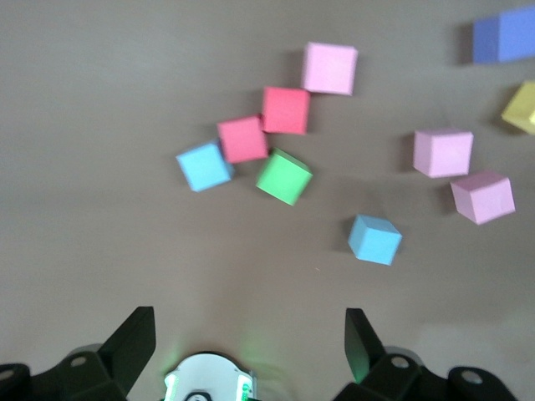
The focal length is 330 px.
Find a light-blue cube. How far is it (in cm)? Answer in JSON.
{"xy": [374, 238], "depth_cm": 53.8}
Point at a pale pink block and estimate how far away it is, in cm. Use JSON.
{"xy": [483, 194], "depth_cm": 51.5}
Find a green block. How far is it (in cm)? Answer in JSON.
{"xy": [285, 175], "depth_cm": 50.1}
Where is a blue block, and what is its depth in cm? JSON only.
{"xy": [504, 37], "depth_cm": 43.5}
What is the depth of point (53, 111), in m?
0.523
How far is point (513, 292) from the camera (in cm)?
65.1
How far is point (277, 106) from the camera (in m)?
0.466
